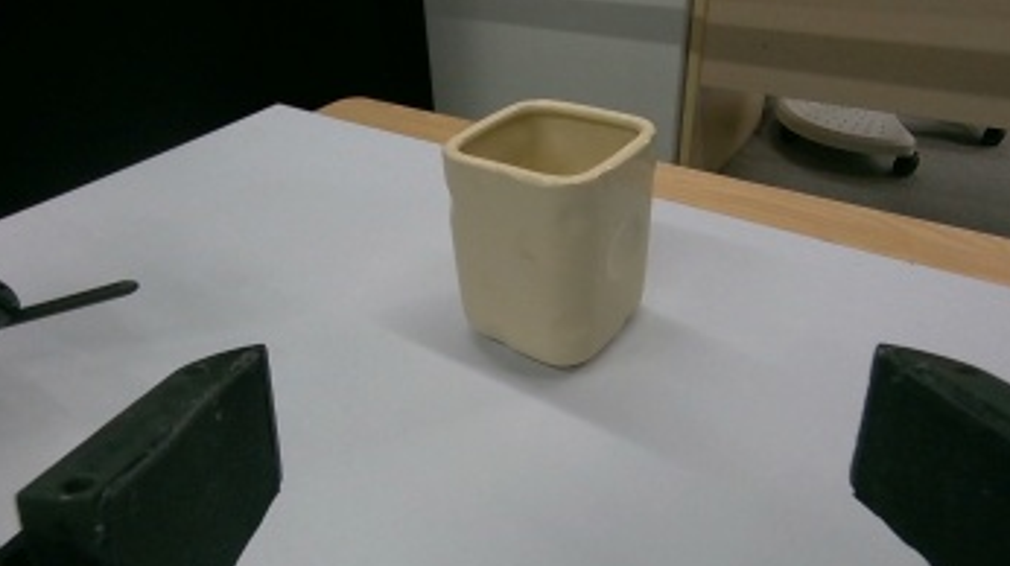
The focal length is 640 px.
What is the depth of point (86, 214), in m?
0.503
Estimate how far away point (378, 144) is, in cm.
57.3
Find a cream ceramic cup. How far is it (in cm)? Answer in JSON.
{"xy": [570, 246], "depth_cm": 26.9}
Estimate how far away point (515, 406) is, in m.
0.306
